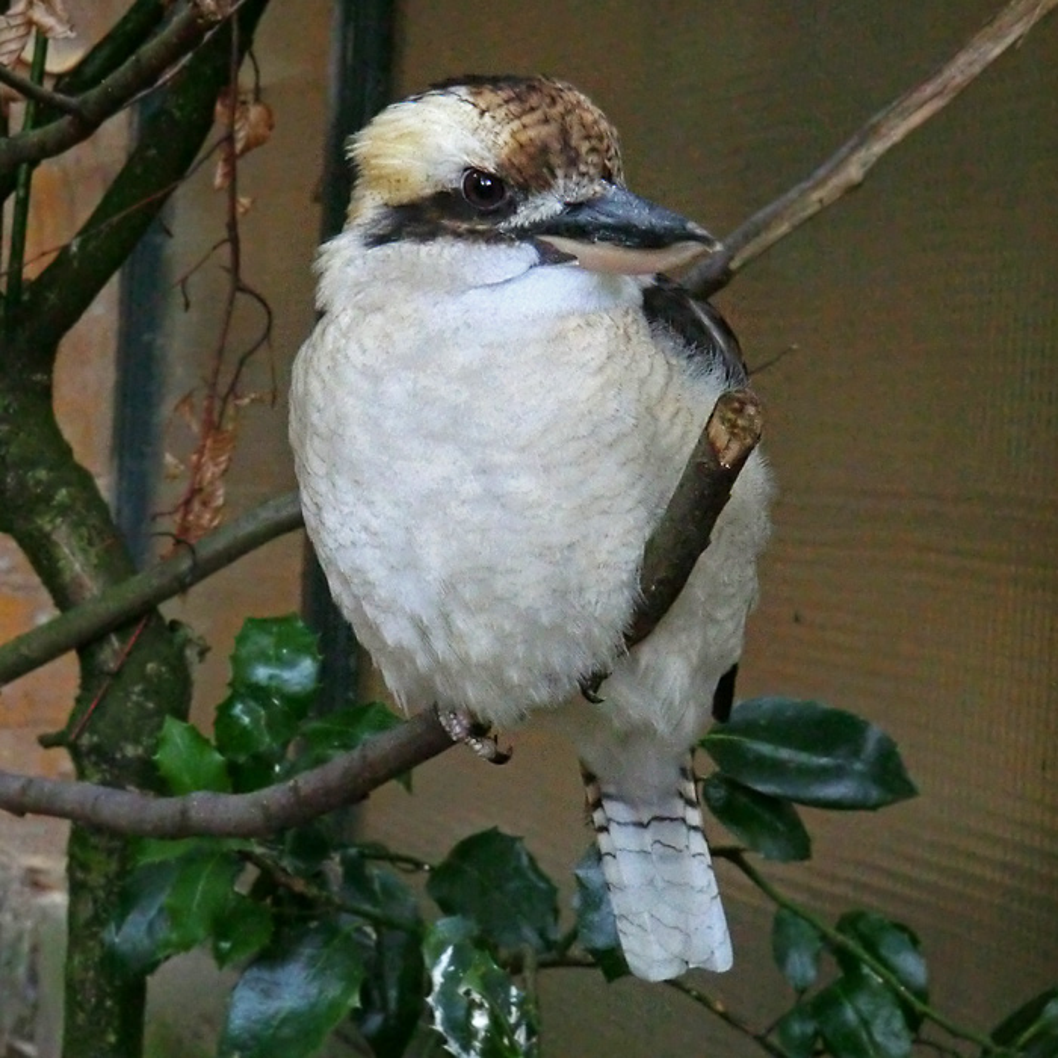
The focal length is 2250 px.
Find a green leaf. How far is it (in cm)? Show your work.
Pixel: (809, 754)
Edge pixels: (709, 732), (913, 783)
Size in pixels = √((913 - 709)² + (783 - 732)²) = 210 px
Physical size ≈ 8.7 cm
Distance = focal length · physical size / size in pixels = 2250 · 8.7 / 210 = 93.2 cm
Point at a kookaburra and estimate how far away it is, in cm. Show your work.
Pixel: (532, 464)
Edge pixels: (436, 89), (659, 978)
Size in pixels = √((659 - 436)² + (978 - 89)²) = 917 px
Physical size ≈ 31.8 cm
Distance = focal length · physical size / size in pixels = 2250 · 31.8 / 917 = 78.0 cm
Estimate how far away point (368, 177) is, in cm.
80.9
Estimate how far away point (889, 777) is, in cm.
90.9
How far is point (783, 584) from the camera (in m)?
1.06
